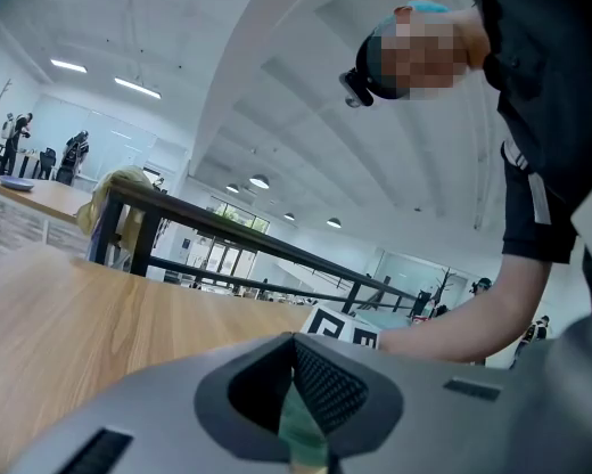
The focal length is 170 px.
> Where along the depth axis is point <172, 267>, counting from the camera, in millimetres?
540 mm
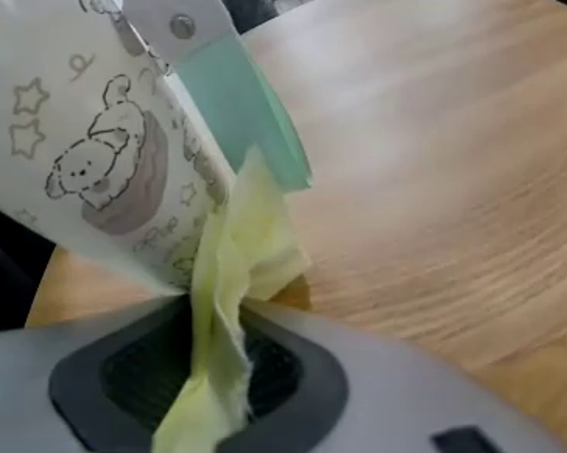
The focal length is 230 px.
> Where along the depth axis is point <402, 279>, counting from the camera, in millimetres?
109 mm
